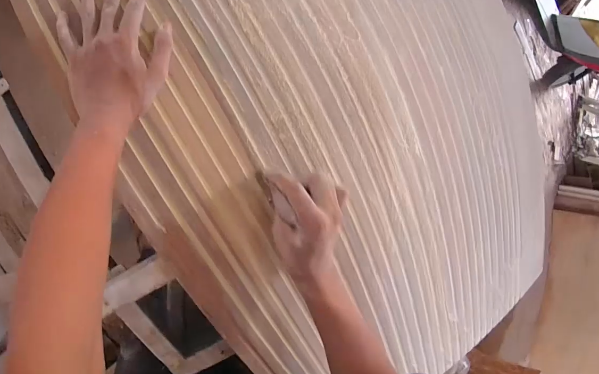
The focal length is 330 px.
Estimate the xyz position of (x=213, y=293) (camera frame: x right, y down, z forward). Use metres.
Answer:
(-0.107, 0.137, 0.393)

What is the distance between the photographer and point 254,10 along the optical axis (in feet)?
1.10

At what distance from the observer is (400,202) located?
0.46m

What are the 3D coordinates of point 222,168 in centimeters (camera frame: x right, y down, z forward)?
(-8.7, -2.1, 36.4)

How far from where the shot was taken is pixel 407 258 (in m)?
0.49

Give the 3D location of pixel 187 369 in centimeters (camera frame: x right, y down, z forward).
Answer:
(-17.6, 31.2, 46.9)

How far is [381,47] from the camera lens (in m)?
0.40

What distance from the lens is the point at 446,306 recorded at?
56.5 centimetres

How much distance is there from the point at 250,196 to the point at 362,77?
20.8 cm

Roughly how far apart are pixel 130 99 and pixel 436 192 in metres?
0.44

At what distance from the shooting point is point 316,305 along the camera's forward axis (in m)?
0.36

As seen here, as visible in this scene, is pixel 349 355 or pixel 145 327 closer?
pixel 349 355

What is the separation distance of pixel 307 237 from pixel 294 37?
0.752 feet

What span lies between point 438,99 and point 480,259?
1.090 ft

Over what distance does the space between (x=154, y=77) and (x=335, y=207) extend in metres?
0.23

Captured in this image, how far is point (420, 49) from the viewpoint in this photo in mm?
423

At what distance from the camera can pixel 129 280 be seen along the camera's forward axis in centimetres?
38.4

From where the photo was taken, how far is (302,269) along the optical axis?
1.163 ft

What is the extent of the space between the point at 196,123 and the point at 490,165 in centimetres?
50.1
